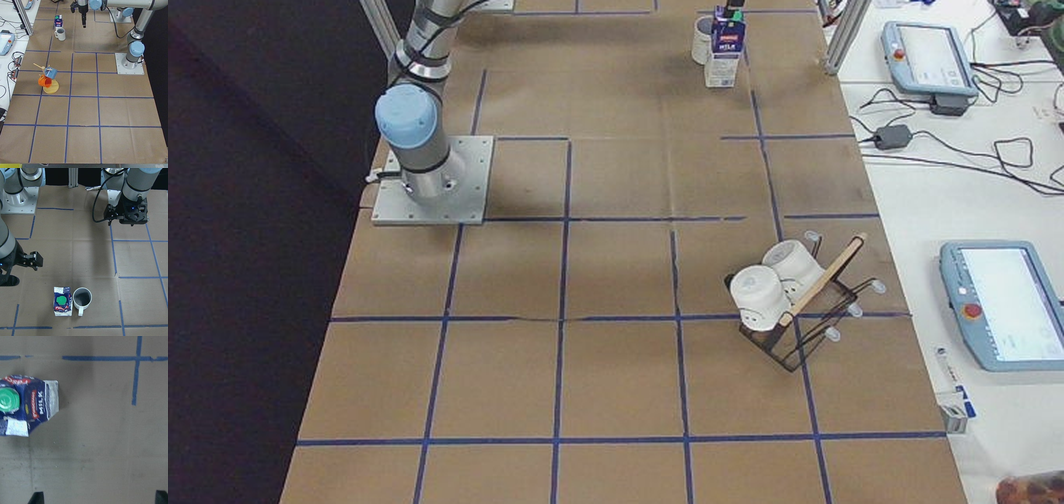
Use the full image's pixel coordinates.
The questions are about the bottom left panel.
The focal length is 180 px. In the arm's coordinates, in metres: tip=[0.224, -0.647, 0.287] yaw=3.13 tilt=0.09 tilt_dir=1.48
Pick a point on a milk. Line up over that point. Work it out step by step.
Milk: pixel (17, 412)
Spot straight below the gripper: (91, 431)
Offset right in the image ≈ -0.101 m
Offset up in the image ≈ 0.067 m
Image right, in the arm's axes = (cos(yaw), sin(yaw)) = (cos(3.13), sin(3.13)) = (-1.000, 0.012)
Image up, in the arm's axes = (-sin(yaw), cos(yaw)) = (-0.012, -1.000)
Move = offset right * image right + offset up * image up = -0.101 * (-1.000, 0.012) + 0.067 * (-0.012, -1.000) = (0.100, -0.068) m
New position = tip + move = (0.224, -0.647) + (0.100, -0.068) = (0.324, -0.715) m
Distance to move = sqrt(0.100^2 + (-0.068)^2) = 0.121 m
Already lined up (within 0.02 m)? 0.121 >= 0.02, so no
